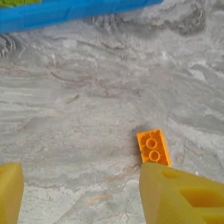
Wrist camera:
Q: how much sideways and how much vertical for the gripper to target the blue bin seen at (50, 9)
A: left by 0.041 m and up by 0.030 m
